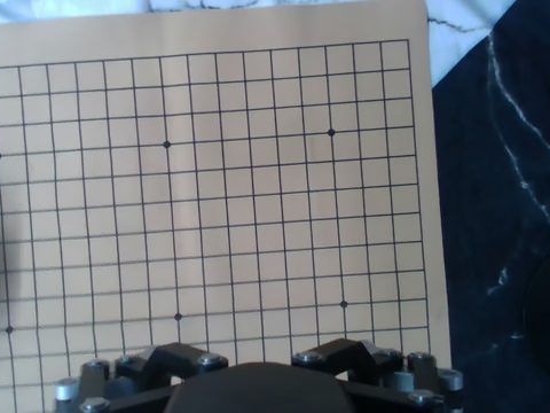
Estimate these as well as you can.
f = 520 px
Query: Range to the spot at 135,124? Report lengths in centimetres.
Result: 42 cm
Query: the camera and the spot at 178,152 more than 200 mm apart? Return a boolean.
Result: true
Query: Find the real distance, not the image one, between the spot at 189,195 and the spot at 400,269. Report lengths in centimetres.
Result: 18 cm
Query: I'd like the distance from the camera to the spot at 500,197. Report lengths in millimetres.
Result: 428 mm
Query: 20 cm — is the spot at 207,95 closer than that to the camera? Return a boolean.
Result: false
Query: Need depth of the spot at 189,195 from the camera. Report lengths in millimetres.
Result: 420 mm
